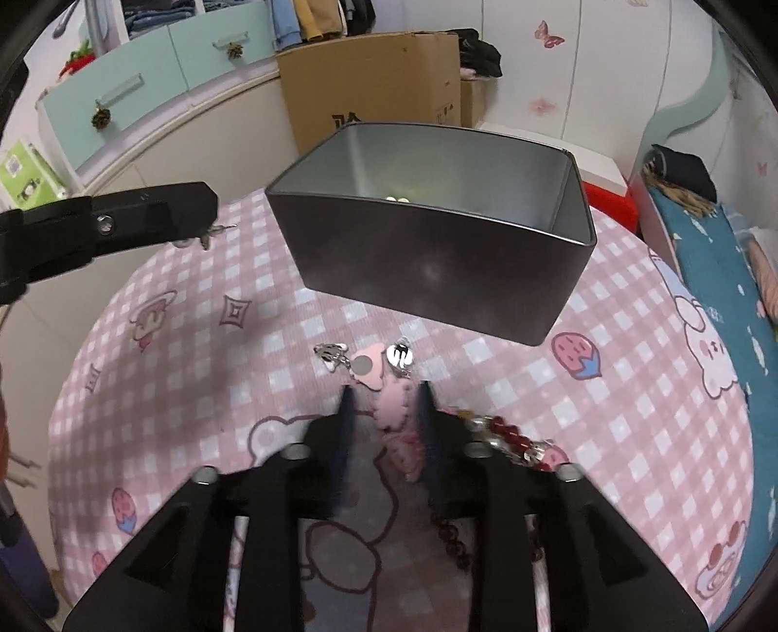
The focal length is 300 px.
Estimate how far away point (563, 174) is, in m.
0.14
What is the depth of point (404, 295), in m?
0.15
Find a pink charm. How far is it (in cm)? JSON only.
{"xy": [390, 411], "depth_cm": 13.1}
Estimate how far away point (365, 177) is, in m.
0.20
